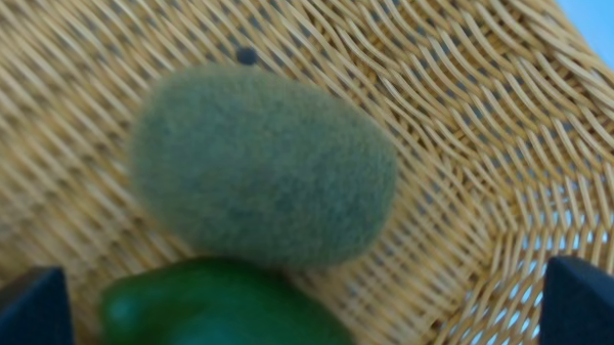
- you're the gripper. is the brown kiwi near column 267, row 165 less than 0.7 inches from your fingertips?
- no
